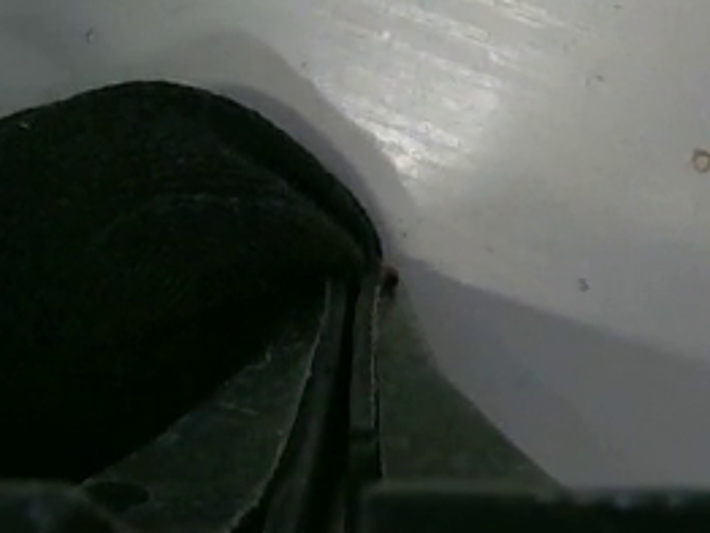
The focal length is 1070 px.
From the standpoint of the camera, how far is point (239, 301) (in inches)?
5.96

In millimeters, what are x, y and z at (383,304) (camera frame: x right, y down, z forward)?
(4, 4, 132)

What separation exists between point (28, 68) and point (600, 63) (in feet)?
0.277

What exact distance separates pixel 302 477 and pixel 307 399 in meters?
0.016

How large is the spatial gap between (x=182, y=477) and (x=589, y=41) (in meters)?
0.078

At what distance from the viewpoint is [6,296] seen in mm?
163

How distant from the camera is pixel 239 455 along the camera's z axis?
87mm

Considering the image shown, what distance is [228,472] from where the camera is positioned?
82mm

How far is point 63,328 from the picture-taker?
16.1cm

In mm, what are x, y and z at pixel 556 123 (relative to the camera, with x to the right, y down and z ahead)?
(26, -19, 136)

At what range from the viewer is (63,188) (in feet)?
0.509

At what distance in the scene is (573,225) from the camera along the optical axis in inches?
5.47

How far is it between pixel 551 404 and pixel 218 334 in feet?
0.157

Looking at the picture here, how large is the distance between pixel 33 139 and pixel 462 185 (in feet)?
0.206

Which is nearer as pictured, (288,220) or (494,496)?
(494,496)

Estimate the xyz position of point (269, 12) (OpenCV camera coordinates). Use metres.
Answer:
(-0.012, -0.035, 0.144)

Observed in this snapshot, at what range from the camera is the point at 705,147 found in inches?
5.14

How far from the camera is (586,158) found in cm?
13.6

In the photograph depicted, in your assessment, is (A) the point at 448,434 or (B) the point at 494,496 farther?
(A) the point at 448,434

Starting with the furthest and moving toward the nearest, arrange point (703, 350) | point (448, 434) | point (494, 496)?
point (703, 350)
point (448, 434)
point (494, 496)

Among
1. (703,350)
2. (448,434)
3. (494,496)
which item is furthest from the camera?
(703,350)
